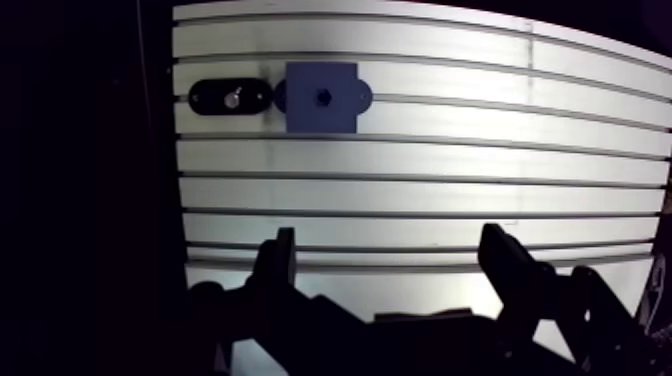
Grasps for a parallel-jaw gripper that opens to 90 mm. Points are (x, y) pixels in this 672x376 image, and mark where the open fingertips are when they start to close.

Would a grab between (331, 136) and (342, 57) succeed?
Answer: Yes

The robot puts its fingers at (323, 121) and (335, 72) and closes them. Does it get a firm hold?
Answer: No

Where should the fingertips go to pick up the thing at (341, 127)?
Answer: [[283, 97], [364, 97]]

